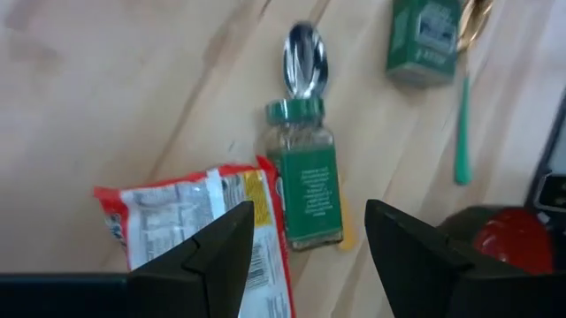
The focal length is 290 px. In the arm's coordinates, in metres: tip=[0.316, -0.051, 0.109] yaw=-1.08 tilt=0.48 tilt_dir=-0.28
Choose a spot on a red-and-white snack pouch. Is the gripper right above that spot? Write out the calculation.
Red-and-white snack pouch: pixel (190, 224)
Spot straight below the gripper: (255, 188)
Error right in the picture ≈ -0.043 m
Error up in the picture ≈ -0.020 m
Picture right, in the arm's axes = (cos(yaw), sin(yaw)) = (cos(-1.08), sin(-1.08)) = (0.471, -0.882)
Picture up, in the arm's axes = (-sin(yaw), cos(yaw)) = (0.882, 0.471)
Move = error right × picture right + error up × picture up = -0.043 × (0.471, -0.882) + (-0.020) × (0.882, 0.471) = (-0.038, 0.029) m
Goal = tip + move = (0.316, -0.051) + (-0.038, 0.029) = (0.278, -0.022) m
Distance to move = √((-0.038)² + 0.029²) = 0.048 m
Lined up (within 0.02 m)? 0.048 ≥ 0.02, so no
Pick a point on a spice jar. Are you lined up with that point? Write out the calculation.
Spice jar: pixel (302, 180)
Spot straight below the gripper: (255, 188)
Error right in the picture ≈ 0.030 m
Error up in the picture ≈ 0.005 m
Picture right, in the arm's axes = (cos(yaw), sin(yaw)) = (cos(-1.08), sin(-1.08)) = (0.471, -0.882)
Picture up, in the arm's axes = (-sin(yaw), cos(yaw)) = (0.882, 0.471)
Move = error right × picture right + error up × picture up = 0.030 × (0.471, -0.882) + 0.005 × (0.882, 0.471) = (0.019, -0.024) m
Goal = tip + move = (0.316, -0.051) + (0.019, -0.024) = (0.335, -0.075) m
Distance to move = √(0.019² + (-0.024)²) = 0.031 m
Lined up (within 0.02 m)? 0.031 ≥ 0.02, so no
